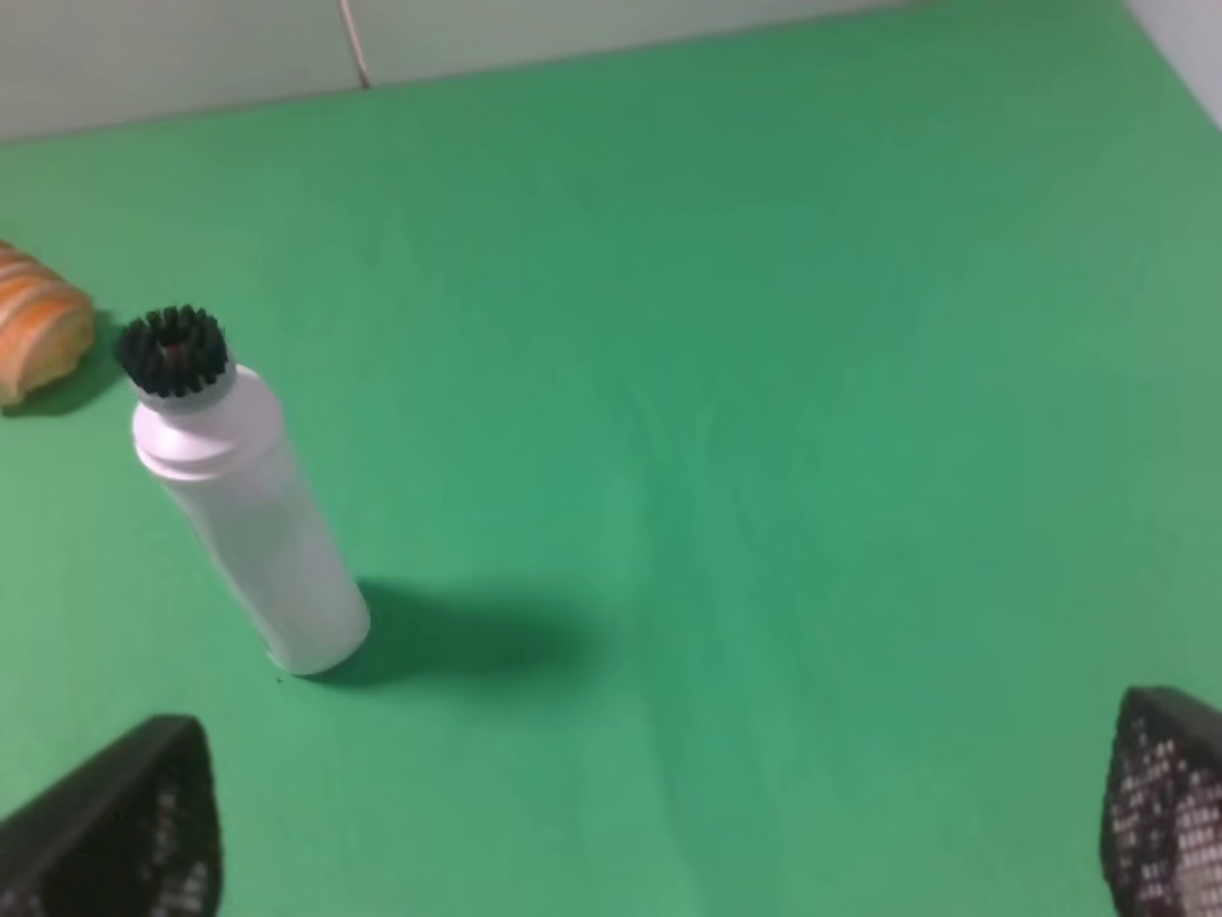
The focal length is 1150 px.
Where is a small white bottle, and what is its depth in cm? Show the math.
Position in the image: (205, 425)
Edge pixels: (192, 521), (292, 455)
Size in pixels = √((292 − 192)² + (521 − 455)²) = 120 px
Physical size ≈ 3.3 cm
Depth = focal length × physical size ÷ size in pixels = 1150 × 3.3 ÷ 120 = 31.6 cm
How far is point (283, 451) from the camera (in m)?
0.332
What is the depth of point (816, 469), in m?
0.447
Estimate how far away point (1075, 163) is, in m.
0.558
